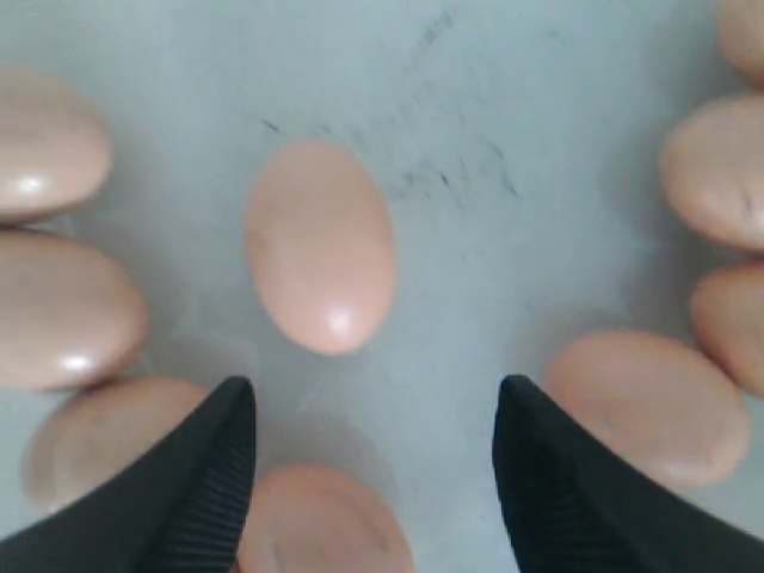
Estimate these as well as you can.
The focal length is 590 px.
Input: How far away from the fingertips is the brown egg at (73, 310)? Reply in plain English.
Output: It's 91 millimeters.
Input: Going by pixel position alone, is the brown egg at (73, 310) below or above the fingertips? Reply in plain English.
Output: In the picture, the brown egg at (73, 310) is above the fingertips.
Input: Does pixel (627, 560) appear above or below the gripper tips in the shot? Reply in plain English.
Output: In the shot, pixel (627, 560) is below the gripper tips.
